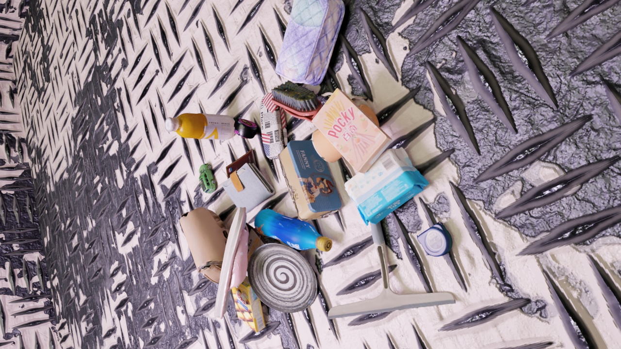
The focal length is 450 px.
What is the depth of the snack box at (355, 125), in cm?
83.1
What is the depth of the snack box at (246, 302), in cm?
113.0
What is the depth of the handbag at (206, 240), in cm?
118.6
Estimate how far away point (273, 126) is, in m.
1.05
